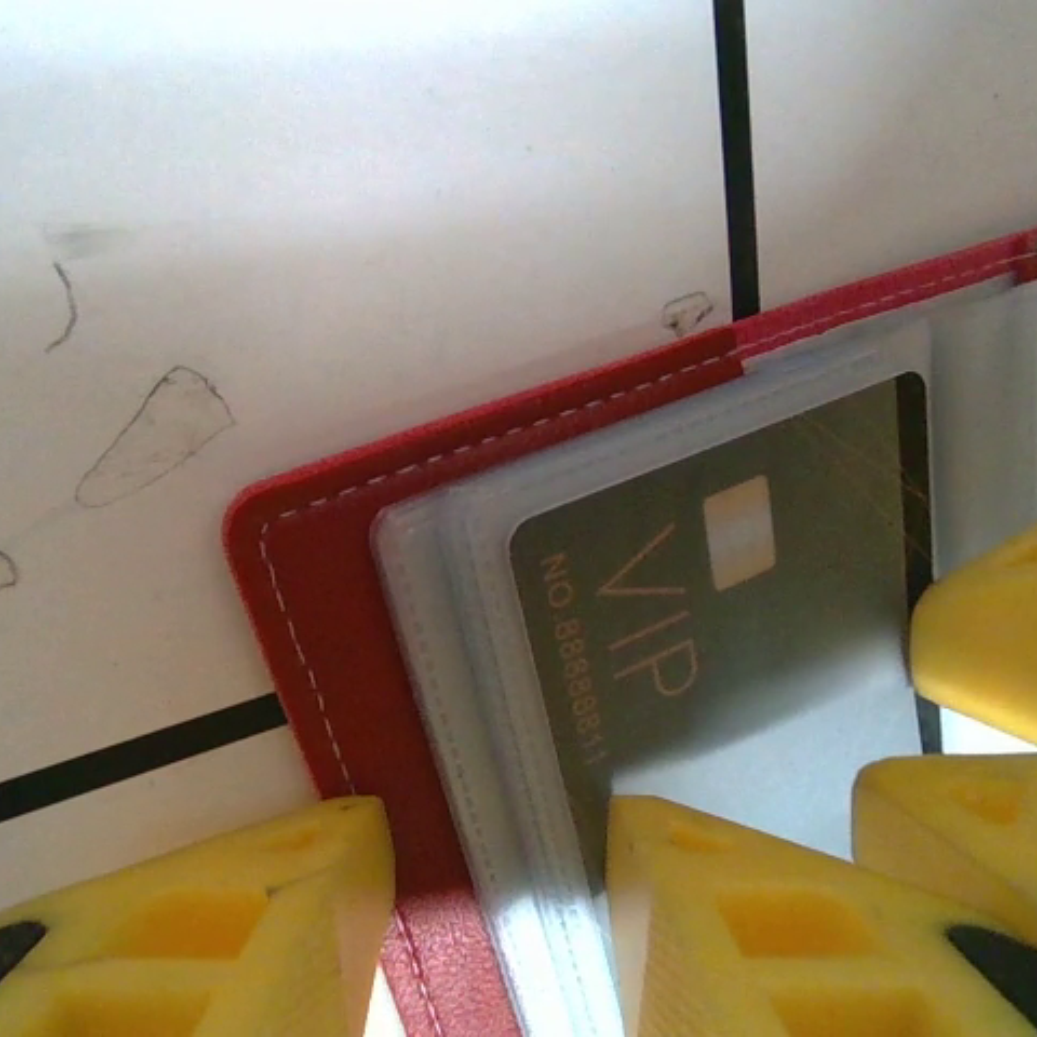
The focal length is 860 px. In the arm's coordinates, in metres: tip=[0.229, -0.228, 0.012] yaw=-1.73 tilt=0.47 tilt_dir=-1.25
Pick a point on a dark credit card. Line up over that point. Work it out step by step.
Dark credit card: pixel (739, 625)
Going straight down, the gripper lands at: (490, 834)
Error right in the image ≈ 0.029 m
Error up in the image ≈ 0.023 m
Image right, in the arm's axes = (cos(yaw), sin(yaw)) = (cos(-1.73), sin(-1.73)) = (-0.159, -0.987)
Image up, in the arm's axes = (-sin(yaw), cos(yaw)) = (0.987, -0.159)
Move = error right × image right + error up × image up = 0.029 × (-0.159, -0.987) + 0.023 × (0.987, -0.159) = (0.018, -0.032) m
Goal = tip + move = (0.229, -0.228) + (0.018, -0.032) = (0.247, -0.260) m
Distance to move = √(0.018² + (-0.032)²) = 0.037 m
Lined up before moving (within 0.02 m)? 0.037 ≥ 0.02, so no
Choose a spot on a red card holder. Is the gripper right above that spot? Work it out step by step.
Red card holder: pixel (320, 649)
Going straight down, the gripper lands at: (490, 834)
Error right in the image ≈ -0.017 m
Error up in the image ≈ 0.025 m
Image right, in the arm's axes = (cos(yaw), sin(yaw)) = (cos(-1.73), sin(-1.73)) = (-0.159, -0.987)
Image up, in the arm's axes = (-sin(yaw), cos(yaw)) = (0.987, -0.159)
Move = error right × image right + error up × image up = -0.017 × (-0.159, -0.987) + 0.025 × (0.987, -0.159) = (0.027, 0.013) m
Goal = tip + move = (0.229, -0.228) + (0.027, 0.013) = (0.256, -0.215) m
Distance to move = √(0.027² + 0.013²) = 0.030 m
Lined up (within 0.02 m)? 0.030 ≥ 0.02, so no
